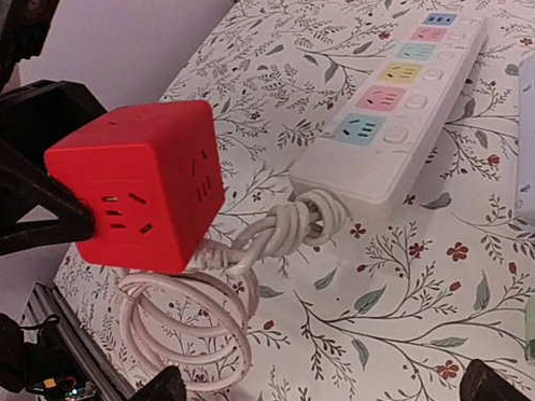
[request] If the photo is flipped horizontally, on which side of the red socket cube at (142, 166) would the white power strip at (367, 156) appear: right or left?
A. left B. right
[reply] A
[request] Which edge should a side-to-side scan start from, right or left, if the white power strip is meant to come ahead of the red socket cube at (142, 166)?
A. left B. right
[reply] B
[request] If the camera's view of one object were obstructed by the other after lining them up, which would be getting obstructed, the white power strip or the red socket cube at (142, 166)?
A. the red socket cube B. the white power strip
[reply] B
